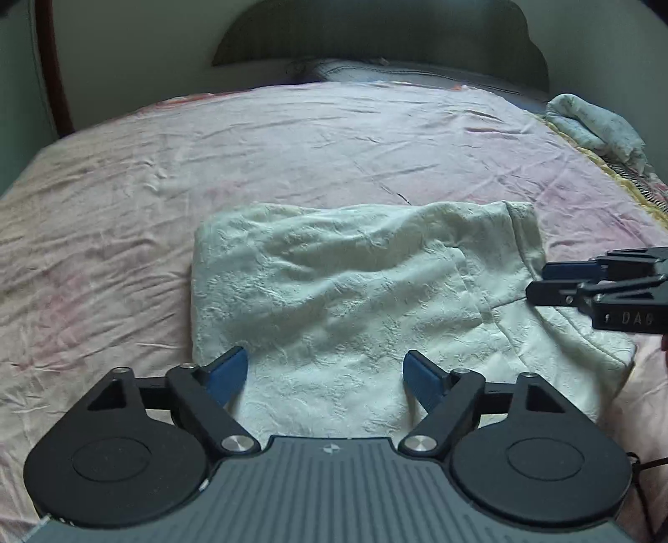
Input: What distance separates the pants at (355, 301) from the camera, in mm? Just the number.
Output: 181
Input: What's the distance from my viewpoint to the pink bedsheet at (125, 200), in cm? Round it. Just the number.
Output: 29
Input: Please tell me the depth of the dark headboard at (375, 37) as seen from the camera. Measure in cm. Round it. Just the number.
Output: 114
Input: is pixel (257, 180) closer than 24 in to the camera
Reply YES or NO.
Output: YES.
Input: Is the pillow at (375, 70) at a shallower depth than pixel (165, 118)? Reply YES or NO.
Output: NO.
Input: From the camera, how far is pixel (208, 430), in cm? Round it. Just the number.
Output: 7
